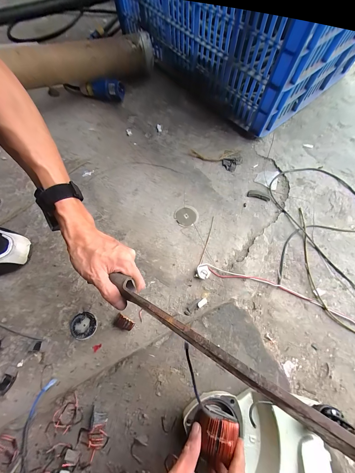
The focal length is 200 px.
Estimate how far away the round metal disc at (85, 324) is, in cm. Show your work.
Endpoints: (83, 311), (83, 340)
Actual span ~ 5.9 cm
Span in the image = 340 - 311 = 29 px
Distance = focal length * actual span / span in the image = 200 * 5.9 / 29 = 40.7 cm
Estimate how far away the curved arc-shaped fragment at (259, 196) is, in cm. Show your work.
Endpoints: (247, 192), (270, 198)
Actual span ~ 5.8 cm
Span in the image = sqrt((270 - 247)**2 + (198 - 192)**2) = 24 px
Distance = focal length * actual span / span in the image = 200 * 5.8 / 24 = 48.3 cm
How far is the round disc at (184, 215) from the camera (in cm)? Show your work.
Endpoints: (173, 216), (198, 216)
Actual span ~ 6.0 cm
Span in the image = 198 - 173 = 25 px
Distance = focal length * actual span / span in the image = 200 * 6.0 / 25 = 48.0 cm
